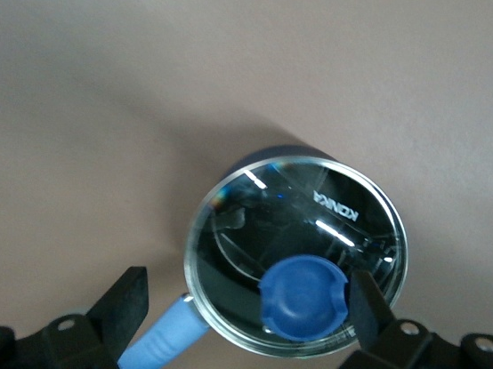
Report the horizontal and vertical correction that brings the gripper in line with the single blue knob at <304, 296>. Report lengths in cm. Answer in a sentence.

That's 3.1 centimetres right and 3.0 centimetres down.

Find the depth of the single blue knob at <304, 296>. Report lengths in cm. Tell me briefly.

Looks like 22.0 centimetres.

